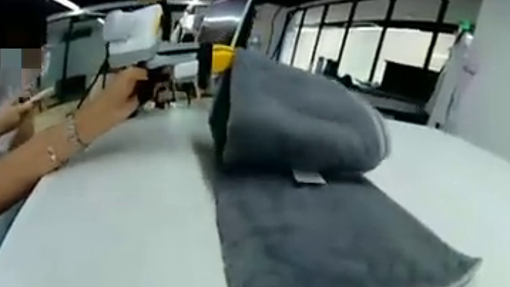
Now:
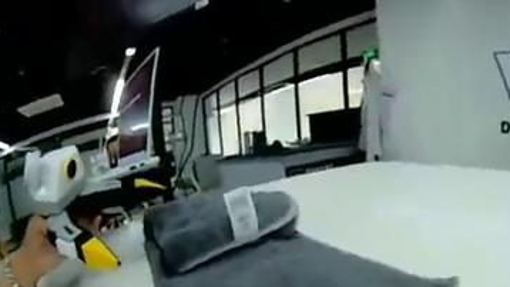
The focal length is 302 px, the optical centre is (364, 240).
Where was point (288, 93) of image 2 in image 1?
[374, 34]
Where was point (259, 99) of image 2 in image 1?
[344, 30]
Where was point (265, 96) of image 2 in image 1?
[351, 29]
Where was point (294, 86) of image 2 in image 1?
[381, 30]
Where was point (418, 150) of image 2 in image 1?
[479, 133]
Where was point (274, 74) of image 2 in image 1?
[366, 12]
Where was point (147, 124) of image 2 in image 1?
[236, 21]
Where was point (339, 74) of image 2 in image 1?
[429, 34]
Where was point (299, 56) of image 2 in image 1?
[396, 3]
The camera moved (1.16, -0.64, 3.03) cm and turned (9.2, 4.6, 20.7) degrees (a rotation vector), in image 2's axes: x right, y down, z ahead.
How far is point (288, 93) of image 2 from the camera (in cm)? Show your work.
In image 1: (374, 34)
Lens distortion: too large to triangulate
Depth ~ 439.8 cm
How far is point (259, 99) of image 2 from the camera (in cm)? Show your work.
In image 1: (344, 30)
Lens distortion: too large to triangulate
Depth ~ 484.4 cm
